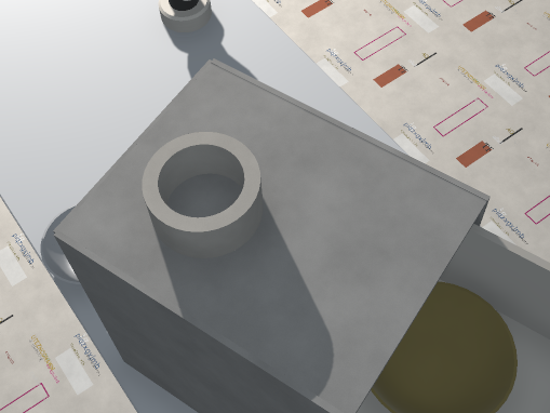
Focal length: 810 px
**Can you tell if pixel 7,212 is closer to the camera than the bowl seen at 450,363? Yes or no?**
No

**Can you tell if pixel 24,260 is closer to the camera than pixel 277,123? Yes or no?**
No

**Can you tell if pixel 350,235 is closer to the camera than pixel 153,369? Yes or no?**
Yes

**Can you tell if pixel 68,398 is closer to the camera than pixel 415,267? Yes or no?**
No

**Between pixel 153,369 and the bowl seen at 450,363, how far is it? Tell me briefly.**
The actual distance between the bowl seen at 450,363 and pixel 153,369 is close to 34cm.

